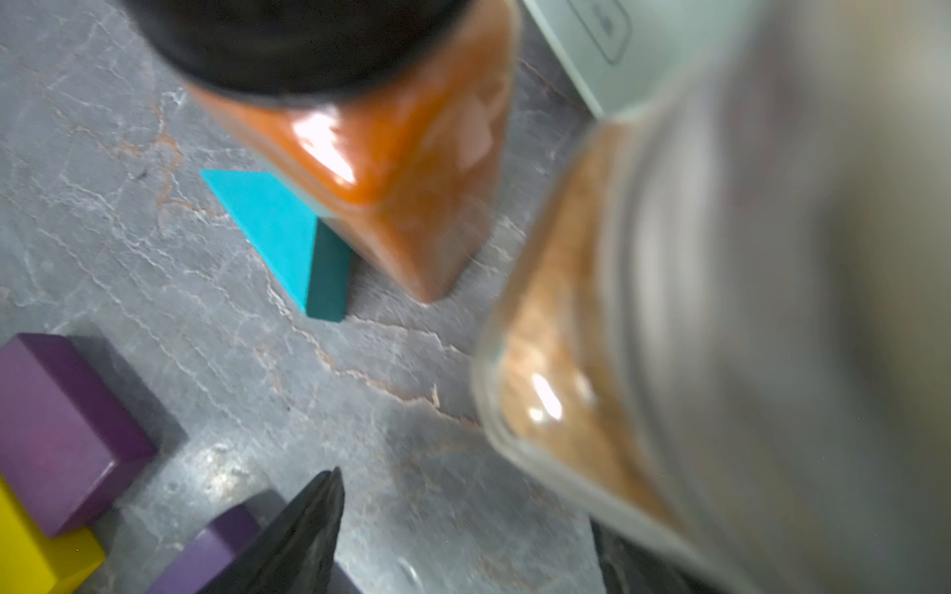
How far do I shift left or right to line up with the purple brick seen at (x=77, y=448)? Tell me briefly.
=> Estimate: 0.125 meters left.
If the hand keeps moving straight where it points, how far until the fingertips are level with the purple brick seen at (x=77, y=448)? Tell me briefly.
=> About 0.011 meters.
